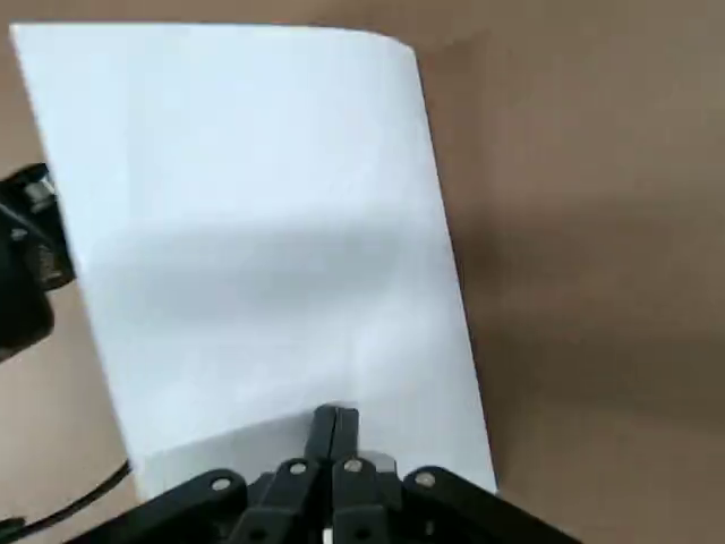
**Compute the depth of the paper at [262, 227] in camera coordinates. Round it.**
I'd say 14 centimetres.

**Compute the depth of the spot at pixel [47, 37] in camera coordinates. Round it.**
I'd say 11 centimetres.

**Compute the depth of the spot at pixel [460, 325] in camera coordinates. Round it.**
I'd say 20 centimetres.

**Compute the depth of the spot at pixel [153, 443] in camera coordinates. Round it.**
I'd say 13 centimetres.

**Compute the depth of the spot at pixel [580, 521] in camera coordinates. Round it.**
I'd say 20 centimetres.

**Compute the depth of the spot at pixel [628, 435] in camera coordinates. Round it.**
I'd say 18 centimetres.

